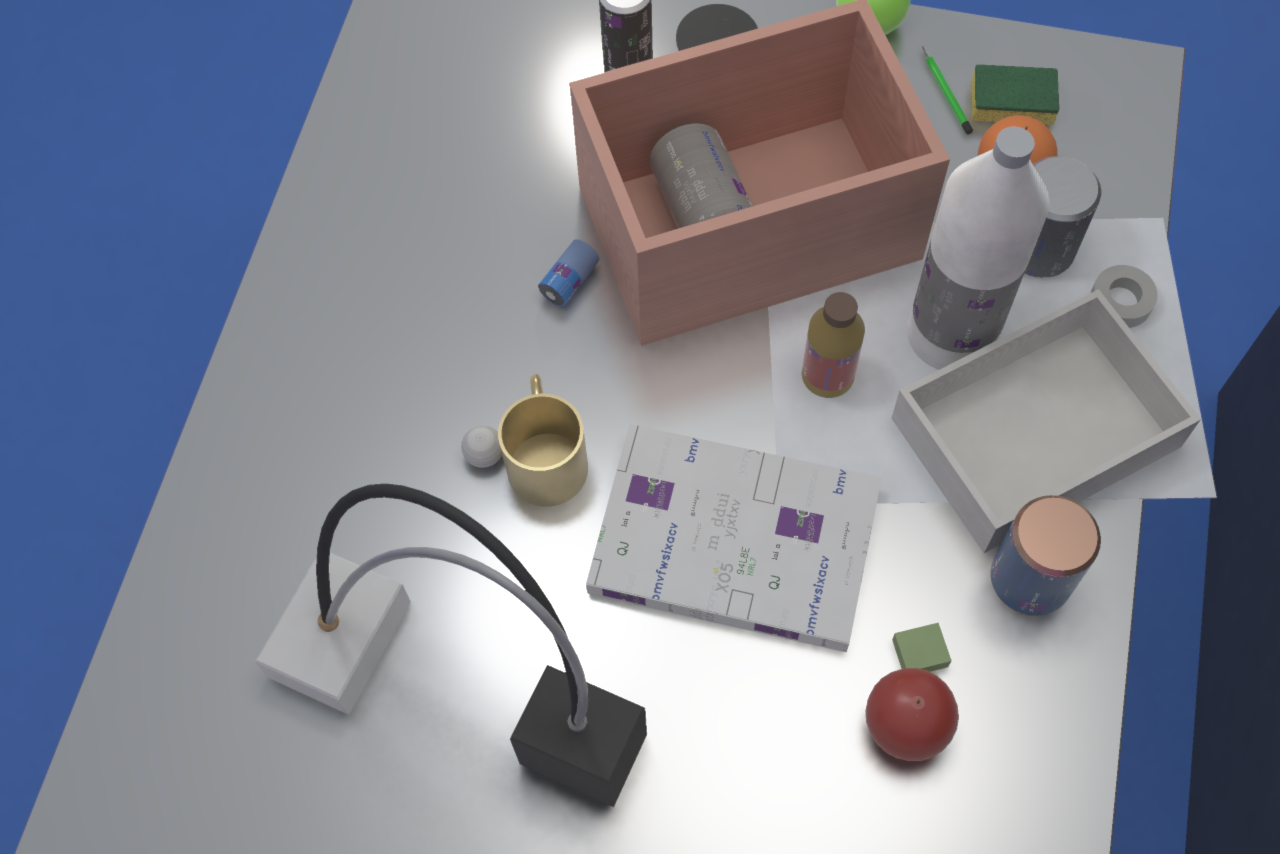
Q: Based on this photo, what's the distance between the battery seen at (568, 272) and pixel (1139, 407)?
A: ~2 feet
Q: Distance, the bottle seen at (978, 251) to the book seen at (735, 537)?
A: ~1 foot
Q: If I'm looking through this camera, how far away is the book seen at (735, 537)?
A: ~5 feet
Q: Looking at this photo, what's the depth of the battery seen at (568, 272)?
A: ~5 feet
Q: Please report the distance between the lens and the bottle seen at (978, 251).
A: ~4 feet
